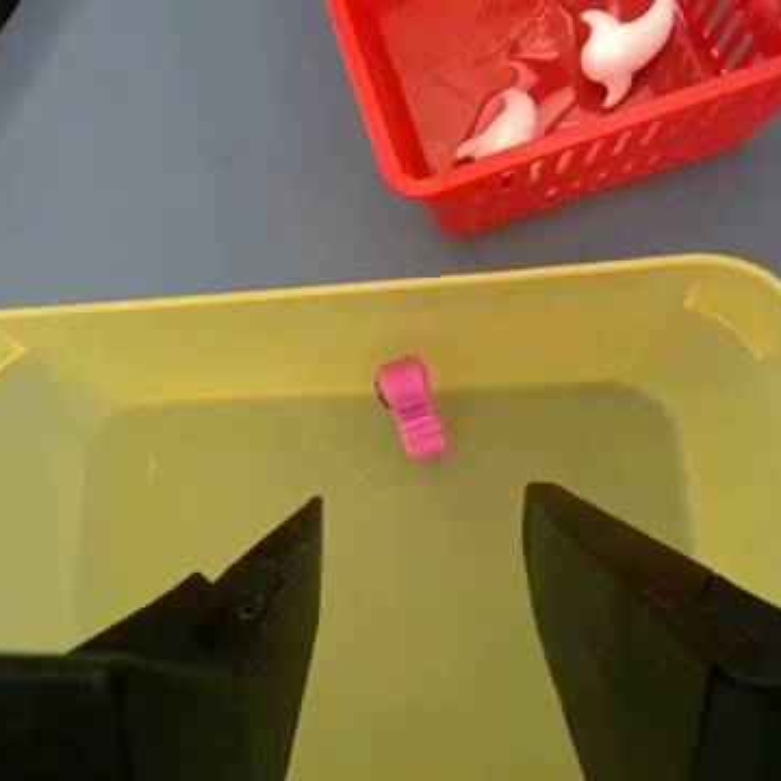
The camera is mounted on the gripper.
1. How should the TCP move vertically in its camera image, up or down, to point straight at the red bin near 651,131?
up
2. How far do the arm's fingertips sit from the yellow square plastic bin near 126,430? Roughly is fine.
about 131 millimeters
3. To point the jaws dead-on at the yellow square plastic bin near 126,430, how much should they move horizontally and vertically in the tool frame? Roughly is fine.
77 millimeters to the left, 28 millimeters down
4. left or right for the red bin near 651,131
right
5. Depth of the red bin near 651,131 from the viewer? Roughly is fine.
about 159 millimeters
